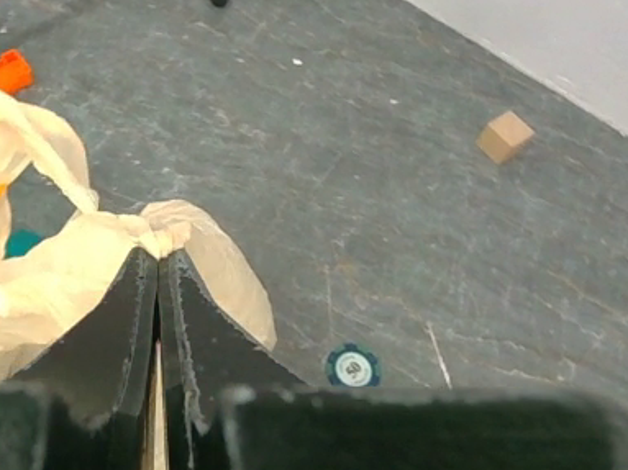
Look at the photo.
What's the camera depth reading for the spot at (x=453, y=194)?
Close to 0.649 m.
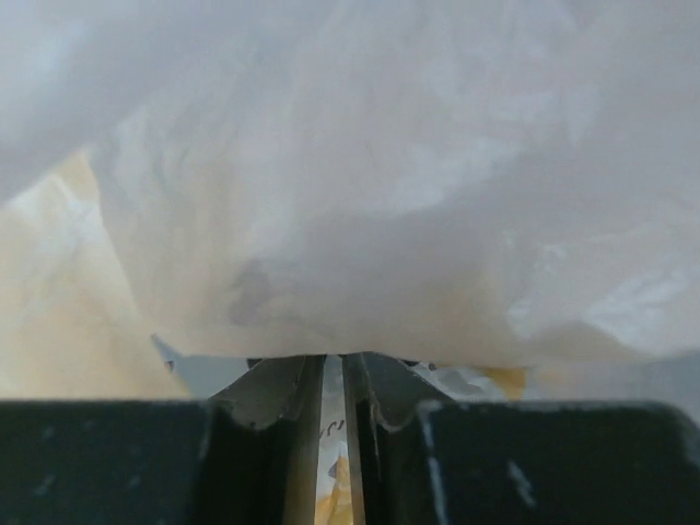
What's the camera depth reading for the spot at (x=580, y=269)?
Close to 0.164 m.
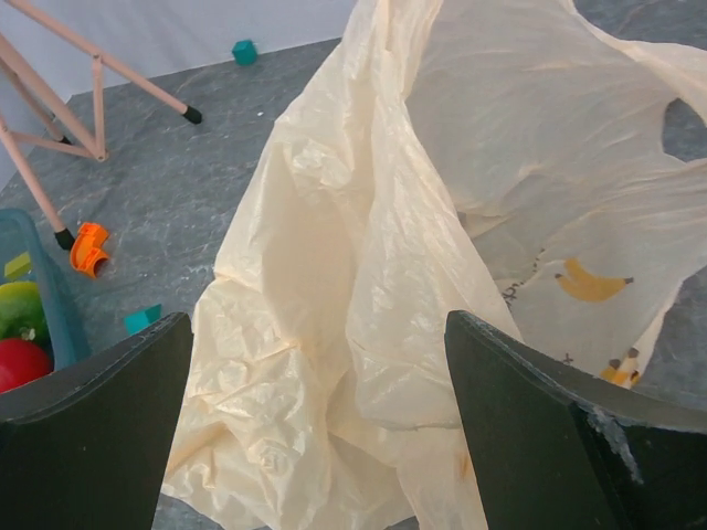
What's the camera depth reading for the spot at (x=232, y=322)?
Close to 0.244 m.
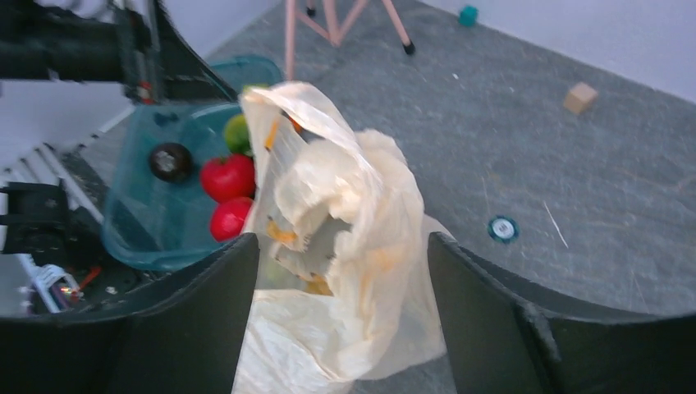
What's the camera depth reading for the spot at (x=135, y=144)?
Close to 0.560 m.
